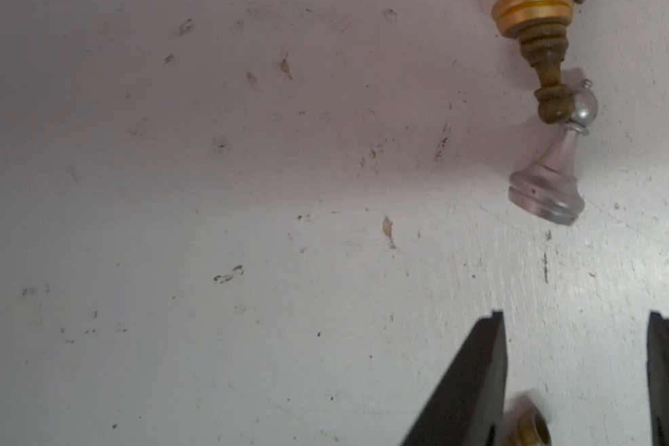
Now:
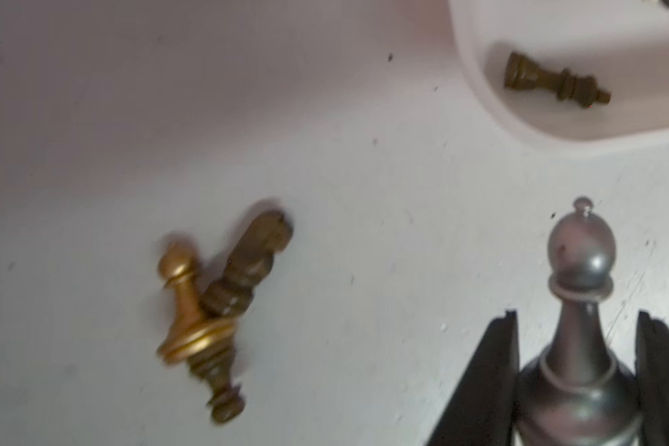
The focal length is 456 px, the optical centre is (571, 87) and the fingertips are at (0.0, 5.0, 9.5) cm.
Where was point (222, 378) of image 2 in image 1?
[554, 68]
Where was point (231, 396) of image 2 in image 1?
[560, 92]
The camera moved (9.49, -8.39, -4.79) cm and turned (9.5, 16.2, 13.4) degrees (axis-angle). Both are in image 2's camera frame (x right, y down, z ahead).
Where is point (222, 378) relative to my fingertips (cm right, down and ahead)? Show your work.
Match in image 1: (554, 68)
Lens distortion: small, but non-square pixels can throw off triangulation
Depth ≈ 17.8 cm
Right of the camera ≈ -13.7 cm
Down from the camera ≈ 10.7 cm
Offset = (right, down, depth) - fingertips = (-13.7, 10.7, 17.8) - (0.0, 5.0, 9.5) = (-13.7, 5.7, 8.3) cm
Would closing now pinch that exact spot? no
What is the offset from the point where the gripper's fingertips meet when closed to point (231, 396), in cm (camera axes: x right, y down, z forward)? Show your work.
Match in image 1: (560, 92)
Lens distortion: small, but non-square pixels can throw off triangulation
Depth ≈ 17.7 cm
Right of the camera ≈ -13.3 cm
Down from the camera ≈ 11.3 cm
Offset = (right, down, depth) - fingertips = (-13.3, 11.3, 17.7) - (0.0, 5.0, 9.5) = (-13.3, 6.3, 8.2) cm
Would closing now pinch that exact spot? no
